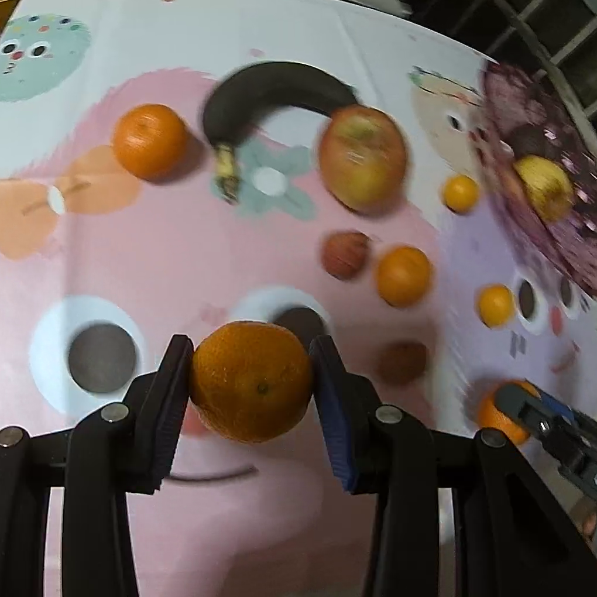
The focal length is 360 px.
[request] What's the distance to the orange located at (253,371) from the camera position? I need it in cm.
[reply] around 9.5 cm
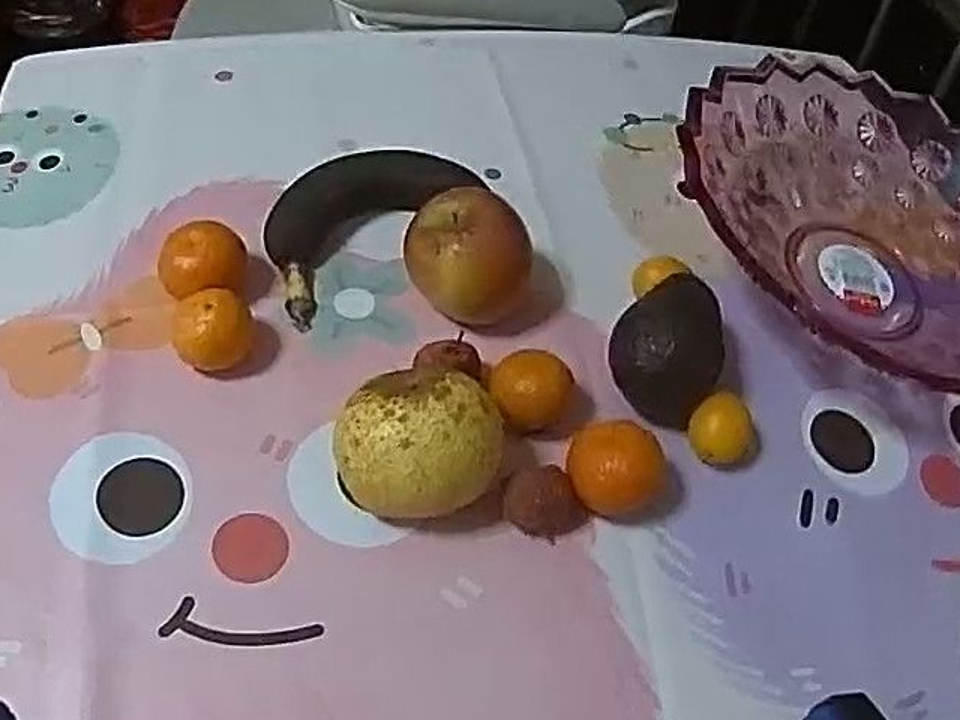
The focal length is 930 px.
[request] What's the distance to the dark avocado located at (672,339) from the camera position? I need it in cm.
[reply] around 41.9 cm
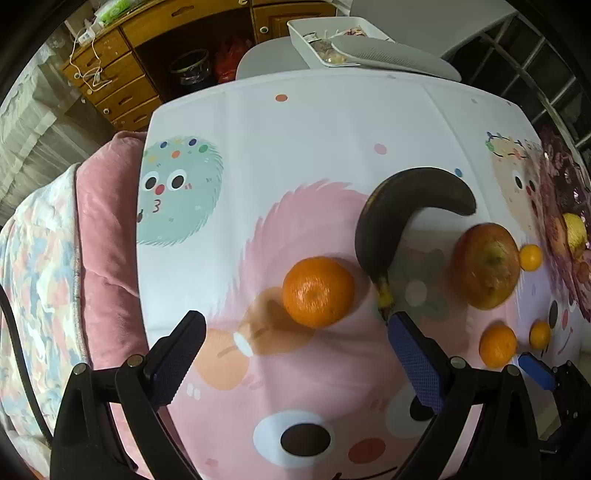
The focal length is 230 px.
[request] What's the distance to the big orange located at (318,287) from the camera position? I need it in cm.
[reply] around 12.8 cm
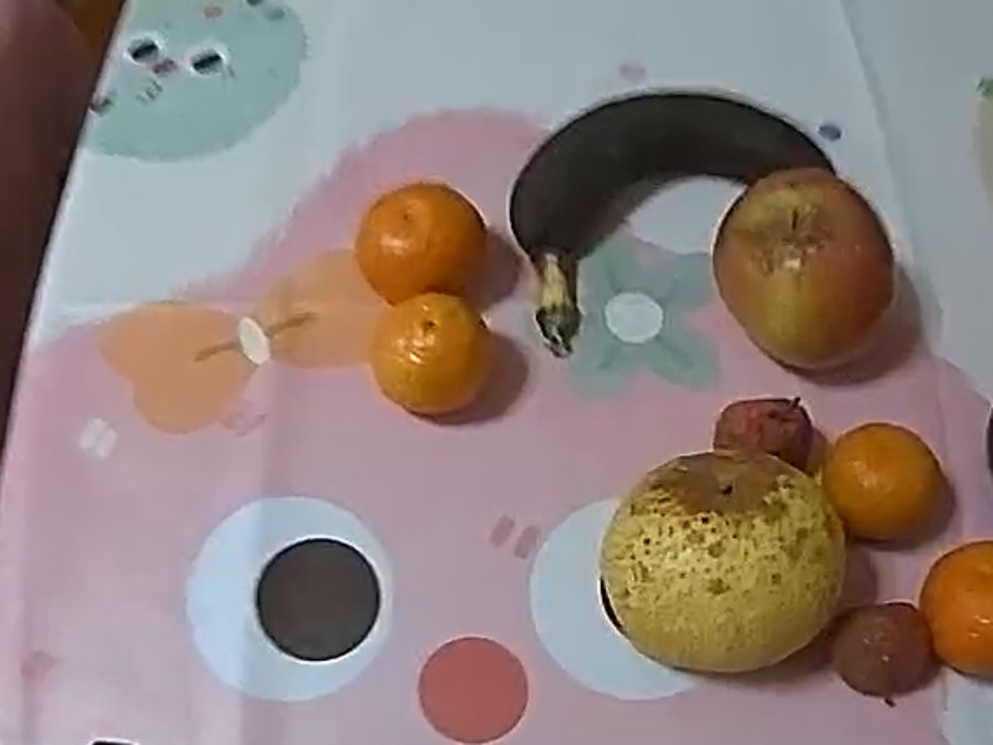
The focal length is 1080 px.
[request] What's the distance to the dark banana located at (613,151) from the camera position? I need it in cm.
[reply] around 39.7 cm
